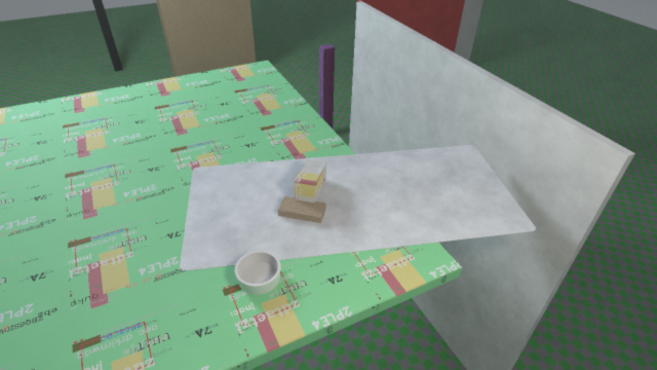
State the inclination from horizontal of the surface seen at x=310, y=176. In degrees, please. 10
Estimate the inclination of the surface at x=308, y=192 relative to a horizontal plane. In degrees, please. 80
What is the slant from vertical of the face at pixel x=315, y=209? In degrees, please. 90
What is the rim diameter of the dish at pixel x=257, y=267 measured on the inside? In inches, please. 2.7
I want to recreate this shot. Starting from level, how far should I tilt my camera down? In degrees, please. 39
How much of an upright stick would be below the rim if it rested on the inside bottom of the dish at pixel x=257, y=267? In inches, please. 1.0
